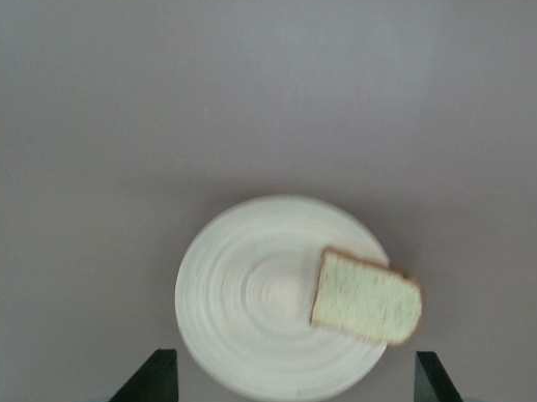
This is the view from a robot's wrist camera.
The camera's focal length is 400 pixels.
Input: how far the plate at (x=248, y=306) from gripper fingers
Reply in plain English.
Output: Right now, the plate at (x=248, y=306) is 16.8in from the gripper tips.
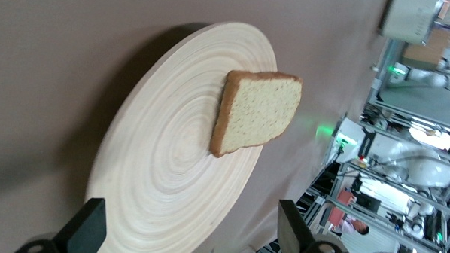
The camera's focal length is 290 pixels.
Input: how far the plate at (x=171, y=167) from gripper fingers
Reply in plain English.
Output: Right now, the plate at (x=171, y=167) is 6.7in from the gripper tips.
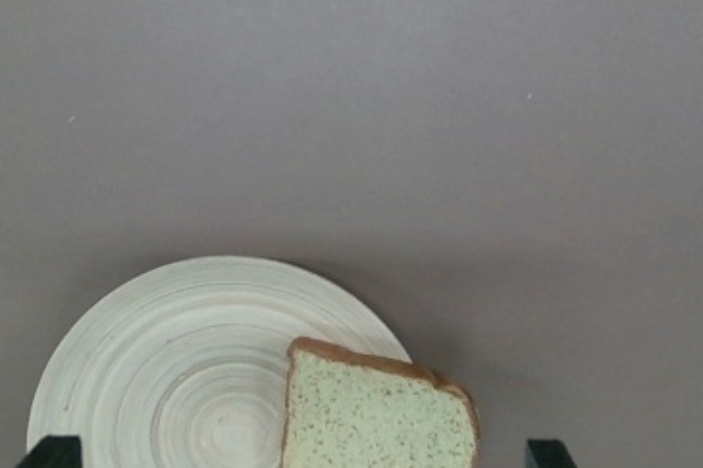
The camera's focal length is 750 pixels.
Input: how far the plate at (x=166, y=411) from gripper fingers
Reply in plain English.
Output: Right now, the plate at (x=166, y=411) is 17.6in from the gripper tips.
